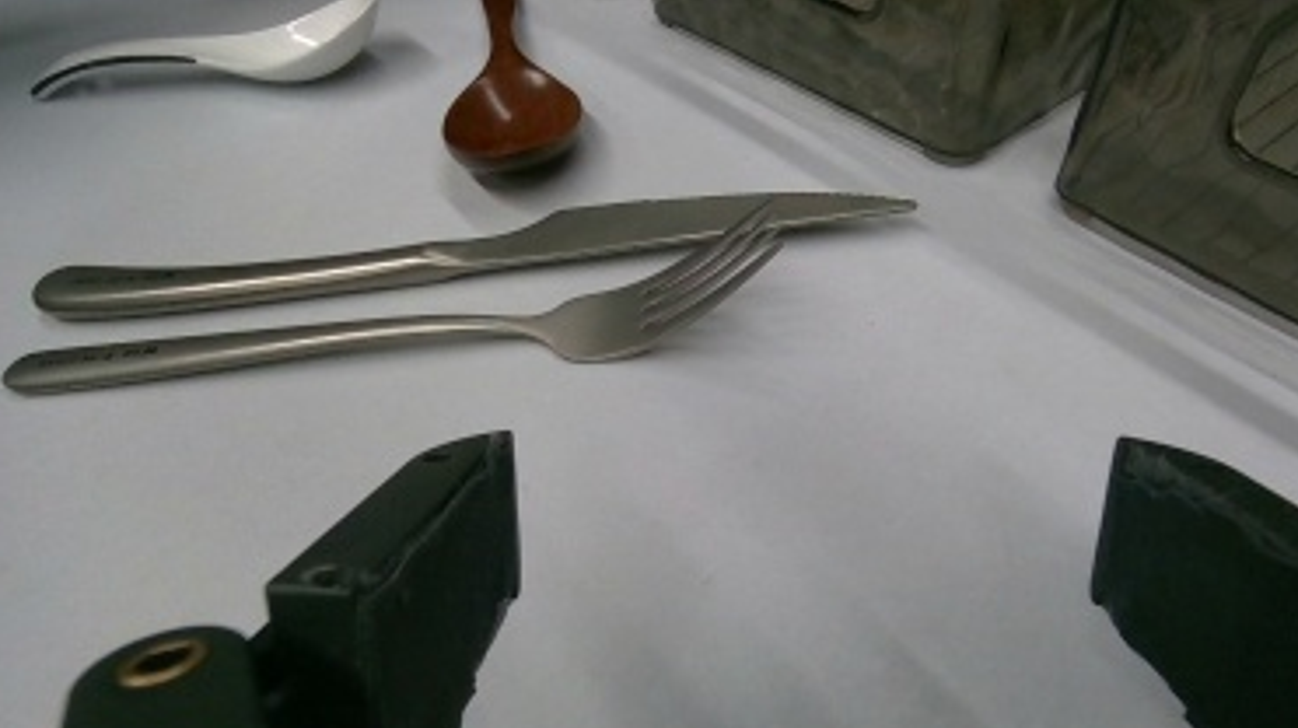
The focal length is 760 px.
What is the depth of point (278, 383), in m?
0.179
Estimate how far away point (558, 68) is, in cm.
26.9
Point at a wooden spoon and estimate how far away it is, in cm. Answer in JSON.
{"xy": [512, 117], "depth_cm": 22.2}
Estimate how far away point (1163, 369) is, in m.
0.165
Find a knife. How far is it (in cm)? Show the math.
Pixel: (85, 292)
Endpoints: (36, 300), (891, 199)
Apparent size = √((891 - 36)² + (300 - 199)²) = 861 px
True size ≈ 22.3 cm
Distance = focal length · true size / apparent size = 760 · 22.3 / 861 = 19.7 cm
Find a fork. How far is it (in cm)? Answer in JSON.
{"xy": [603, 327], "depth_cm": 18.1}
